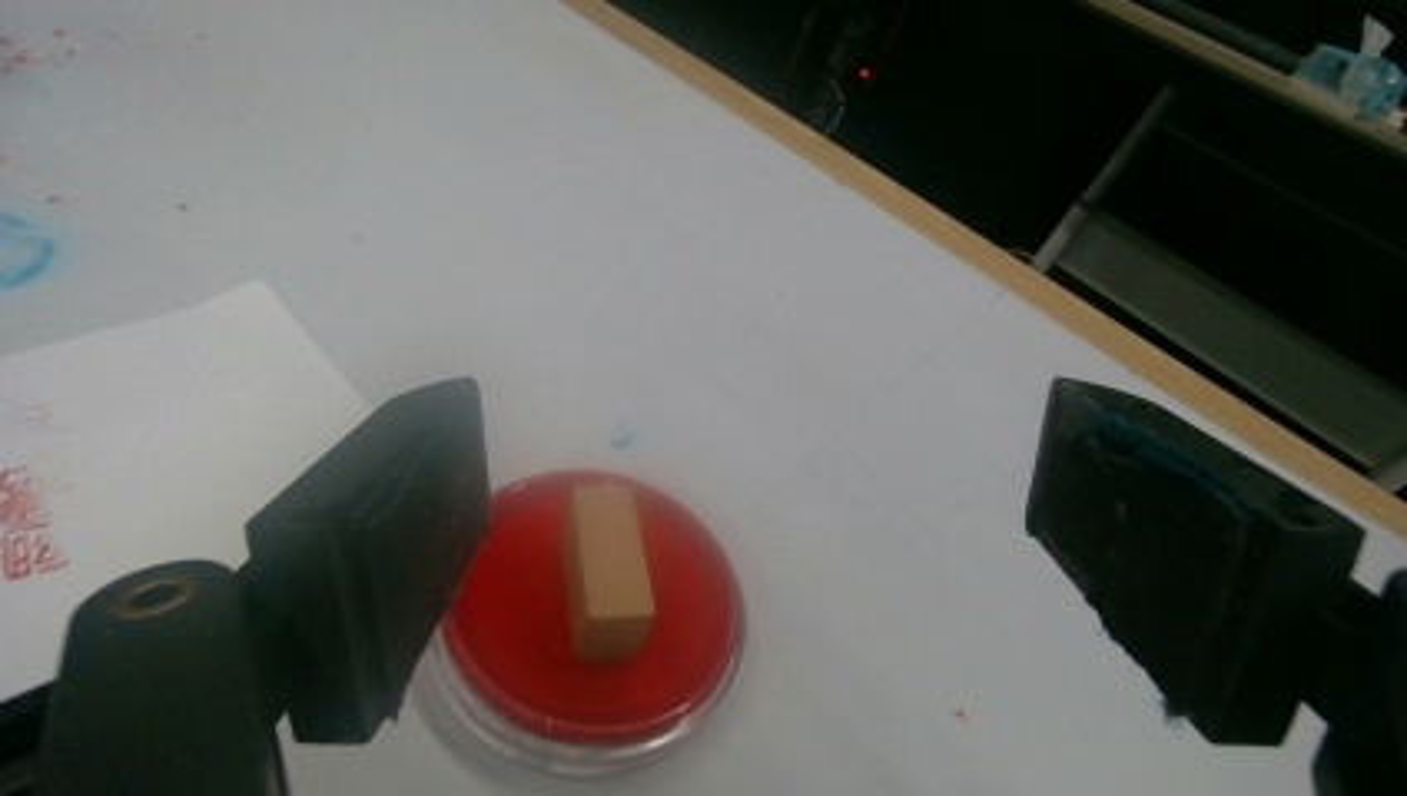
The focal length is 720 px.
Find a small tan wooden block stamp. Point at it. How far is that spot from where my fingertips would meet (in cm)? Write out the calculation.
Where the fingertips would meet: at (759, 439), depth ≈ 11.2 cm
Small tan wooden block stamp: at (605, 568), depth ≈ 16.0 cm
Ahead = object depth - fingertip depth = 16.0 - 11.2 = 4.8 cm
Right of the fingertips ≈ -3.0 cm
Down from the fingertips ≈ 3.2 cm
Straight-line distance = sqrt(ahead^2 + right^2 + down^2) = sqrt(4.8^2 + (-3.0)^2 + 3.2^2) = 6.5 cm
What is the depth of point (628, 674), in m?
0.168
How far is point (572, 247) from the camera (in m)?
0.312
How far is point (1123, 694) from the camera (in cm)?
23.0
